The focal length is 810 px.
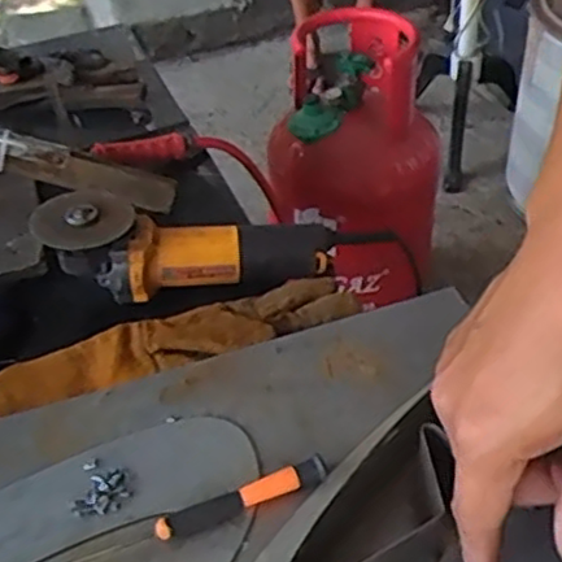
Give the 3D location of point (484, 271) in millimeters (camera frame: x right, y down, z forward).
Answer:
(428, -19, 1703)

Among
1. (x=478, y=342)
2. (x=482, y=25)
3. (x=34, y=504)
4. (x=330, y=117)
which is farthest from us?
(x=482, y=25)

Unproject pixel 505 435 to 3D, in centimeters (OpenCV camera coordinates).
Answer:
(8.4, 5.8, 30.4)

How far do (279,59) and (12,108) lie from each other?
149.2cm

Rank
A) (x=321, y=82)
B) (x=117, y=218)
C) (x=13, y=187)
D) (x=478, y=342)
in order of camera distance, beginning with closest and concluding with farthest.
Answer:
1. (x=478, y=342)
2. (x=117, y=218)
3. (x=13, y=187)
4. (x=321, y=82)

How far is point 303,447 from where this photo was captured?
47.5 cm

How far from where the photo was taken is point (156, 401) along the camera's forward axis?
0.503 meters

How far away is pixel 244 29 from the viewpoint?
2.477 meters

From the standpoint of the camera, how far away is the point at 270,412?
494 mm

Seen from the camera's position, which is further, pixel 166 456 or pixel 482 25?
pixel 482 25

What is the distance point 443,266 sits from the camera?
1719mm

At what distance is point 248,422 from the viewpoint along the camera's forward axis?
48.9 centimetres

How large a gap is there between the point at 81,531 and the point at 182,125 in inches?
28.51

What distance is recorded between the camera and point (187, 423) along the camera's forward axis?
0.489 m

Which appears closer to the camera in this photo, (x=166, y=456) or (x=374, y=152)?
(x=166, y=456)

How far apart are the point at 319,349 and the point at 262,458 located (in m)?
0.091

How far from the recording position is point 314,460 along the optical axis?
0.454 meters

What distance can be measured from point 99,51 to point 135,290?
1.708 ft

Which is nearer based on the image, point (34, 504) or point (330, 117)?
point (34, 504)

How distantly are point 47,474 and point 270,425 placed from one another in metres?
0.131

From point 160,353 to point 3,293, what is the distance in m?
0.192

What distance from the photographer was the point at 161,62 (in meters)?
2.339

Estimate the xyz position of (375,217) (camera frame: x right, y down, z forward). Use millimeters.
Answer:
(155, -104, 1326)
